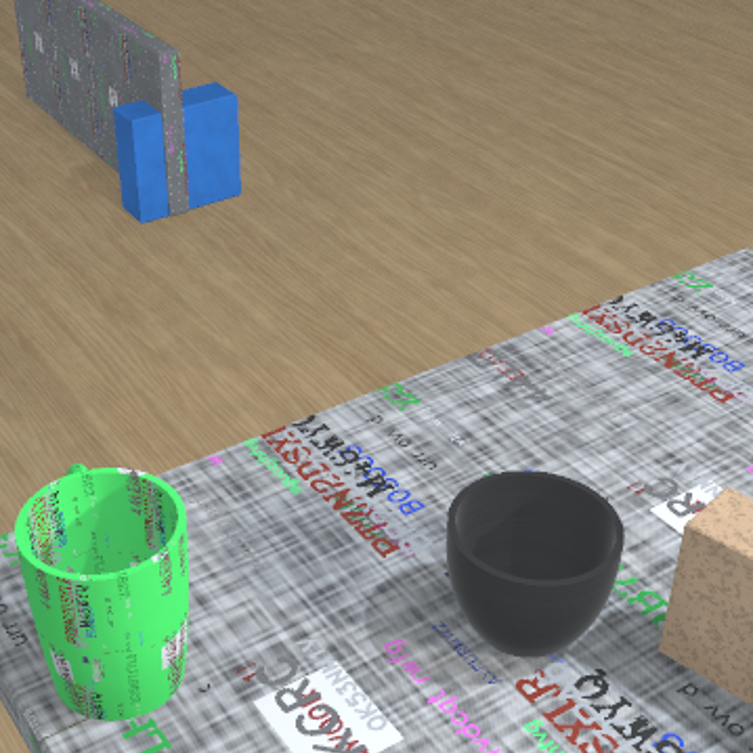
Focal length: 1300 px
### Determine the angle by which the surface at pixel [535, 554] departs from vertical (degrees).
22

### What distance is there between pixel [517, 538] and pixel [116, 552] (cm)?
20.0

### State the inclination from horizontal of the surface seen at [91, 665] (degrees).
86

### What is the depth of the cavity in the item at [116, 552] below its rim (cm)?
8.6

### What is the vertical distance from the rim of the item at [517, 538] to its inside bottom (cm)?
5.8

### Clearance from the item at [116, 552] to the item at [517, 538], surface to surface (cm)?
12.1

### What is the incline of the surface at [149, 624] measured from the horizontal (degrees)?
87

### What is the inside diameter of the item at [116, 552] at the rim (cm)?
6.7

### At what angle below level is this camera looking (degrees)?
35

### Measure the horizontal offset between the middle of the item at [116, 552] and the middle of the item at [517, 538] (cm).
19.8

